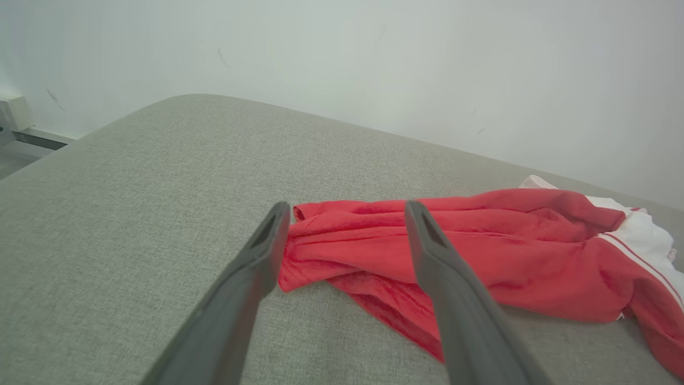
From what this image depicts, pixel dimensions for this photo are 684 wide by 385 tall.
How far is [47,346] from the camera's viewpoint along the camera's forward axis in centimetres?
14.7

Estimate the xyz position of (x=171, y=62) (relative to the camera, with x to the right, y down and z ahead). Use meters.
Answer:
(-0.386, -0.295, 0.630)

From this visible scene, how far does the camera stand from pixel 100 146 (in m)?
0.30

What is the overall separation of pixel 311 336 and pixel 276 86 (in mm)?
577

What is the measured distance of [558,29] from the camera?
0.51 m

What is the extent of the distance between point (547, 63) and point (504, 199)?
1.534 ft

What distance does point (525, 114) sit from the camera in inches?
23.54

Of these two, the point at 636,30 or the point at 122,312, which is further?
the point at 636,30

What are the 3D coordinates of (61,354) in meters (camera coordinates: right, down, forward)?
(-0.159, 0.091, 0.146)

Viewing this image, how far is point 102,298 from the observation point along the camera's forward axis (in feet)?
0.56

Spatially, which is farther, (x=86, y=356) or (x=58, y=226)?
(x=58, y=226)

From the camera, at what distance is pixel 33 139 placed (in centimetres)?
70.7

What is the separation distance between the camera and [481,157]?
454 millimetres

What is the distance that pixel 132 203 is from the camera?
23.3cm

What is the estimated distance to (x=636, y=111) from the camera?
562 mm

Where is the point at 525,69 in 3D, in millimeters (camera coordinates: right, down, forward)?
(366, -247, 554)

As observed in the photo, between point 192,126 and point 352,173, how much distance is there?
21.5cm

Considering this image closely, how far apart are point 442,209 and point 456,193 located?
9.6cm

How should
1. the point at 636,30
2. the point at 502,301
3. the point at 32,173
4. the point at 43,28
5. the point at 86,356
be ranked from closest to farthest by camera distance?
the point at 86,356, the point at 502,301, the point at 32,173, the point at 636,30, the point at 43,28

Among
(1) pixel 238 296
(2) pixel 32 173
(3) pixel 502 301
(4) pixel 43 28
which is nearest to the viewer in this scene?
(1) pixel 238 296

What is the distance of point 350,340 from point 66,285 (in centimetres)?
19.0

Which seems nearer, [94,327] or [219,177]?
[94,327]

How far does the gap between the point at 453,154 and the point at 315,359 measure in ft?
1.20
